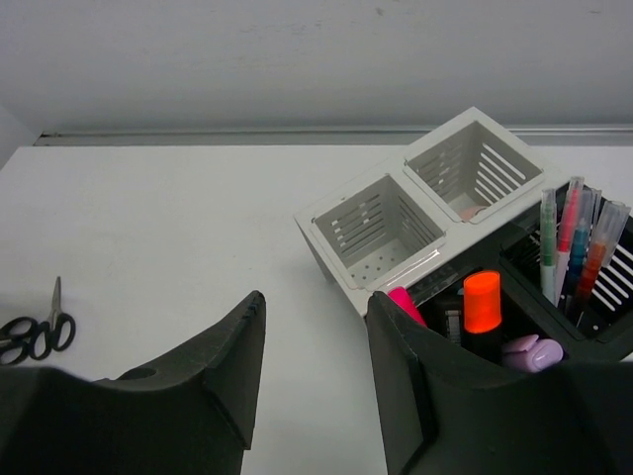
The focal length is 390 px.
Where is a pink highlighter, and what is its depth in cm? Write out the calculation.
Location: (399, 291)
Opposite edges: (394, 289), (422, 318)
Size in the image = √((422 − 394)² + (318 − 289)²) = 40 px
True size ≈ 2.5 cm
Distance from the camera = focal length × true size ÷ size in the image = 390 × 2.5 ÷ 40 = 24.4 cm
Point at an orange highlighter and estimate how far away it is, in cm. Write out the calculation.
Location: (482, 286)
Opposite edges: (464, 317), (500, 317)
Size in the image = 500 − 464 = 36 px
True size ≈ 2.2 cm
Distance from the camera = focal length × true size ÷ size in the image = 390 × 2.2 ÷ 36 = 23.8 cm
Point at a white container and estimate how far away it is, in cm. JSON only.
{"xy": [416, 210], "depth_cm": 30.7}
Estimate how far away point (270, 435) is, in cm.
36.0
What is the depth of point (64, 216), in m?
0.59
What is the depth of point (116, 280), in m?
0.50
